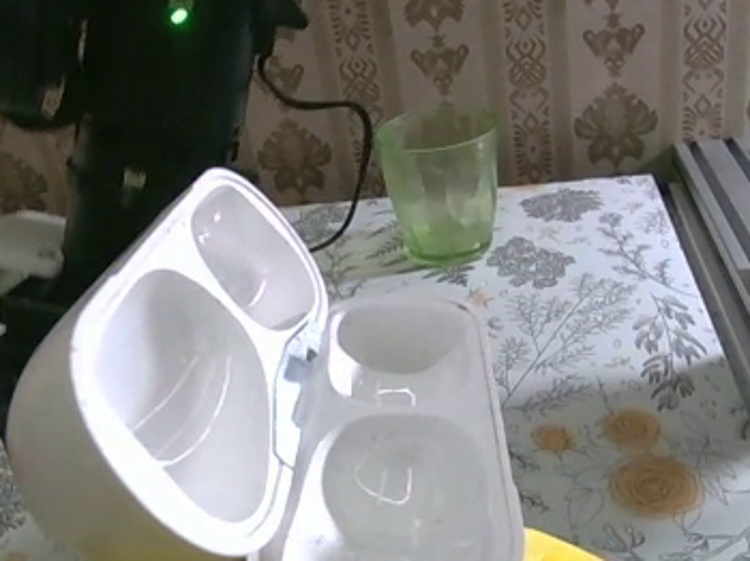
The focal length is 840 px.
1. How long is the green cup please? Tell me briefly.
About 0.111 metres.
2. will need to grip the green cup, how wide is it
Answer in a sentence.
It measures about 0.074 metres.
3. Distance between the lid located at [185, 343] and the green cup located at [436, 155] please
Answer in a sentence.
I get 0.476 metres.
